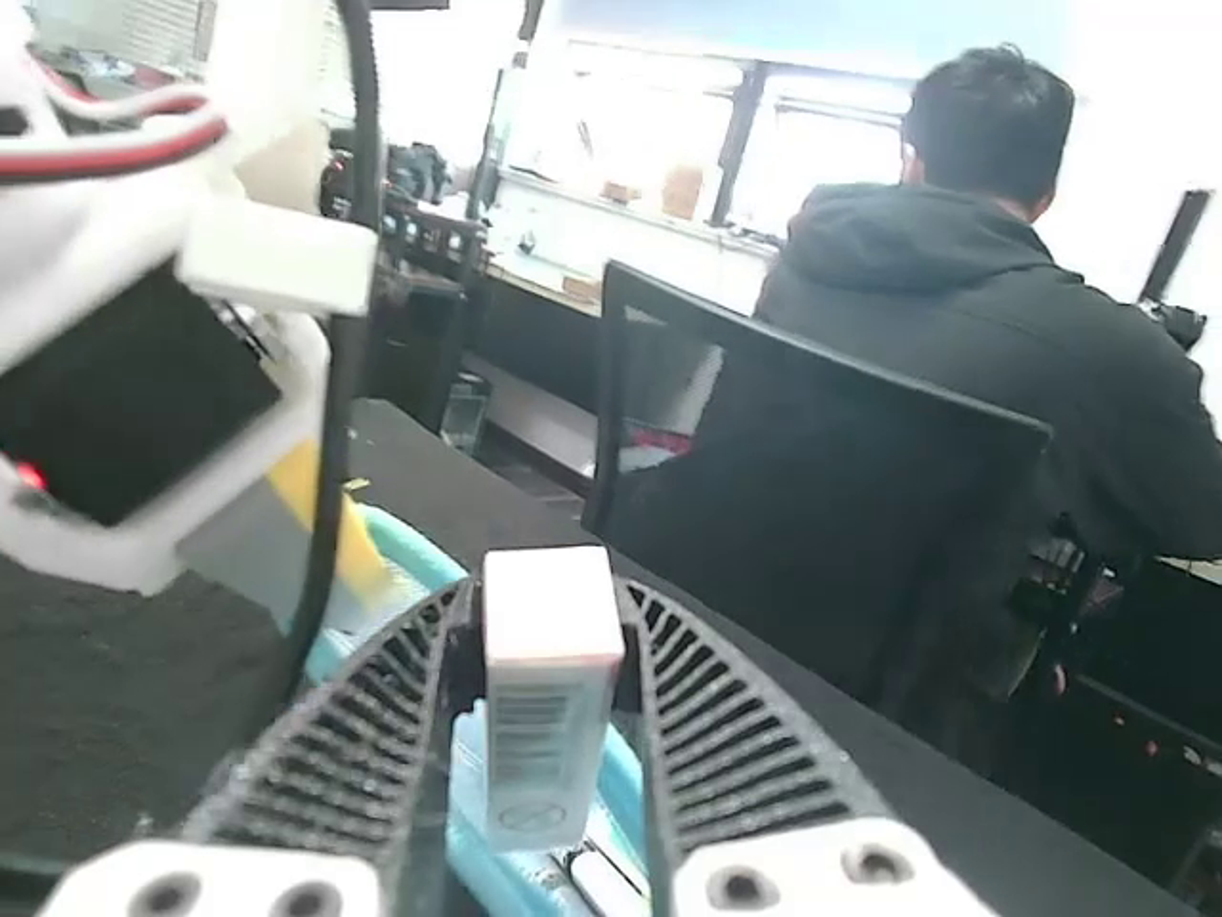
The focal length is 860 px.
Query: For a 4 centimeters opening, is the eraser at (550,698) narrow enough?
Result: Yes.
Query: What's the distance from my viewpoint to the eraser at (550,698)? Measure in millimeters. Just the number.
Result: 118
